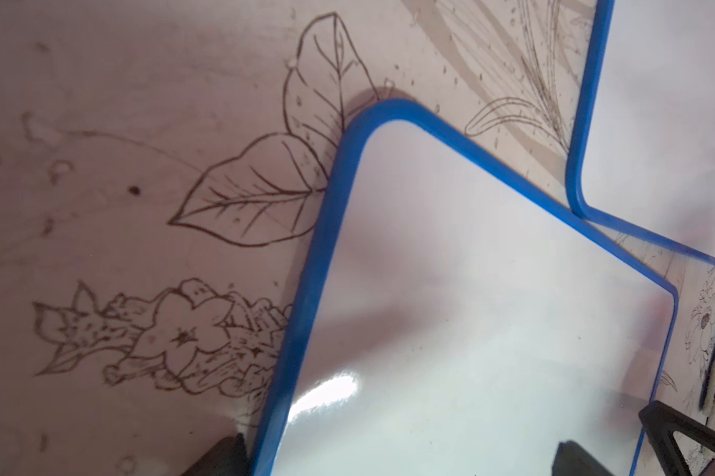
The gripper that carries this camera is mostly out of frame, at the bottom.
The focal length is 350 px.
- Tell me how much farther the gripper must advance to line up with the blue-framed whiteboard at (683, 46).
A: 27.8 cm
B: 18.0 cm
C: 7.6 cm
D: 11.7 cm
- B
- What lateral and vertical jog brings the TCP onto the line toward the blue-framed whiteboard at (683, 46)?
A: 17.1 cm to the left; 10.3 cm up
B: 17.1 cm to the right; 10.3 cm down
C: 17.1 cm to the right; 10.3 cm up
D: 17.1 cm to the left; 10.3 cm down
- C
